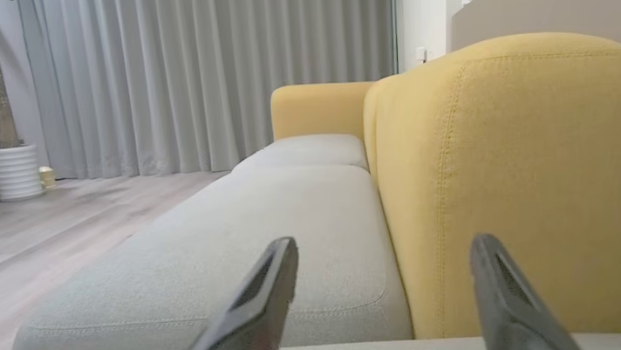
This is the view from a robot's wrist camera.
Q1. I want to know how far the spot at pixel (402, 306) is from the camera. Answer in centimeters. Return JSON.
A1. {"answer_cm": 61.4}

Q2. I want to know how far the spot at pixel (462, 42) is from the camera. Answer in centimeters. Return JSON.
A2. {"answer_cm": 156.5}

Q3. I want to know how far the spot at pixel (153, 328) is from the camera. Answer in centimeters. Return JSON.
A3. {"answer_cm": 59.1}

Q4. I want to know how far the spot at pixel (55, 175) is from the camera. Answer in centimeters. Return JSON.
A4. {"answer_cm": 401.0}

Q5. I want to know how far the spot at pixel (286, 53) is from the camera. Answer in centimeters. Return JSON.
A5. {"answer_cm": 375.2}

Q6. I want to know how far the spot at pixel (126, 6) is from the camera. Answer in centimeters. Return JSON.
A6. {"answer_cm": 376.4}

